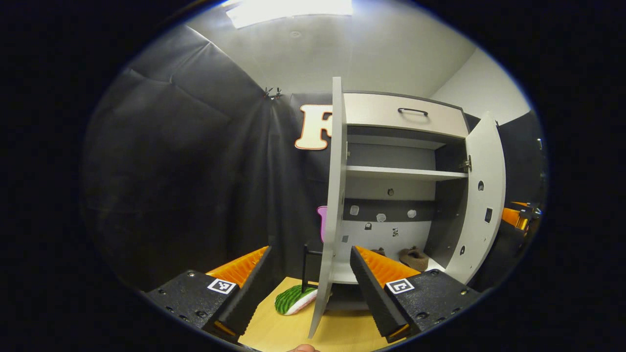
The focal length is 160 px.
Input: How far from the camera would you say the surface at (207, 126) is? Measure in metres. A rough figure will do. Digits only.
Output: 0.40
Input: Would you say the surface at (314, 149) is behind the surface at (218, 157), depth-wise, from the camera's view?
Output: yes
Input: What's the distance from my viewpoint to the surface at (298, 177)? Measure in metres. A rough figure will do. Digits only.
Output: 0.80
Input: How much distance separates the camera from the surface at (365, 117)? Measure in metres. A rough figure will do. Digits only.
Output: 0.45
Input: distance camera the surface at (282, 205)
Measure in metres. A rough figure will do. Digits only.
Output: 0.81
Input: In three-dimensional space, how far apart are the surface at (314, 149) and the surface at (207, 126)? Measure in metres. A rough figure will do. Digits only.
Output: 0.52
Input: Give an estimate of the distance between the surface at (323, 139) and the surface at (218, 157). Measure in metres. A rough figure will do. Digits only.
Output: 0.52
